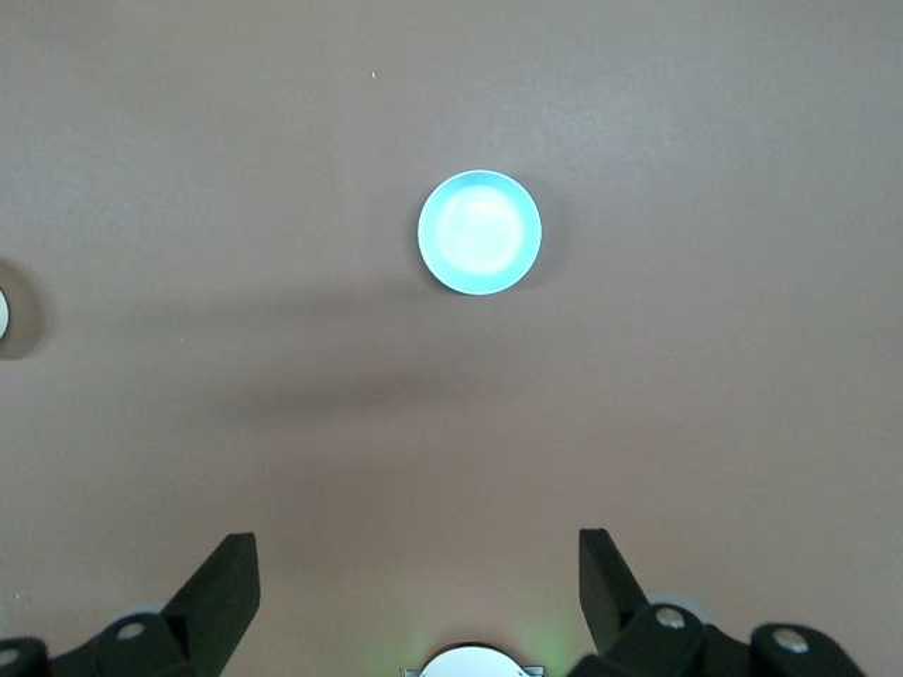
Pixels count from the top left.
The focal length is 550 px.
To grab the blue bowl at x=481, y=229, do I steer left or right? right
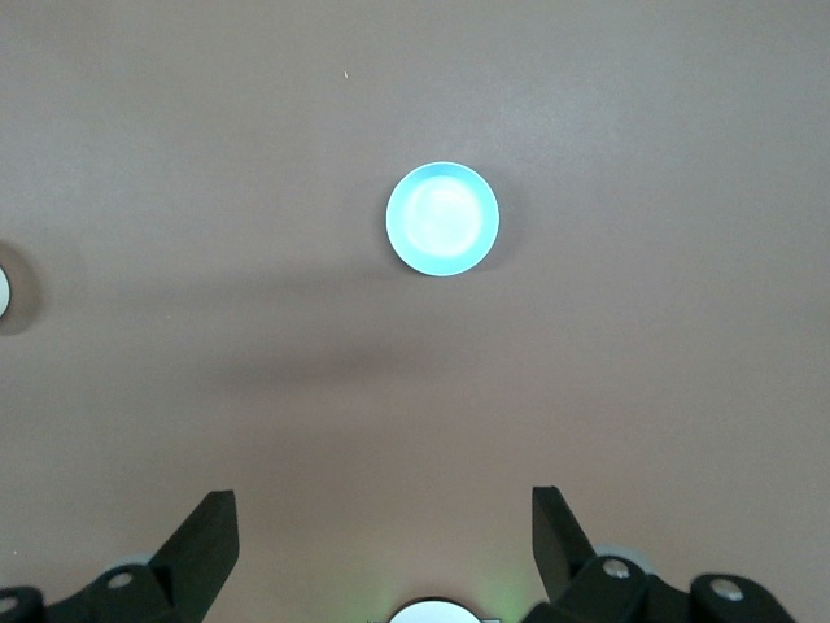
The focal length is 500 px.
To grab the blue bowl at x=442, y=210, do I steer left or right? right
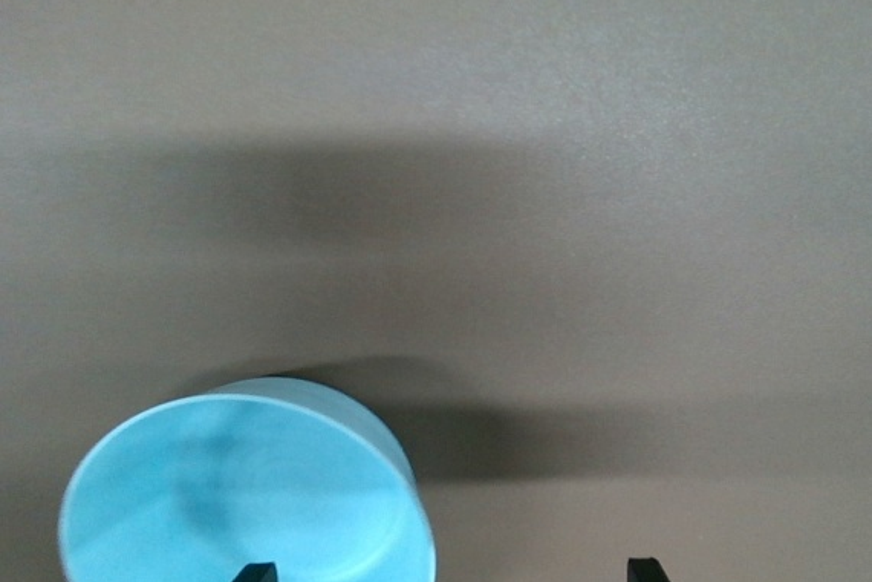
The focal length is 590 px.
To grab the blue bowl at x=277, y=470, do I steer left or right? left
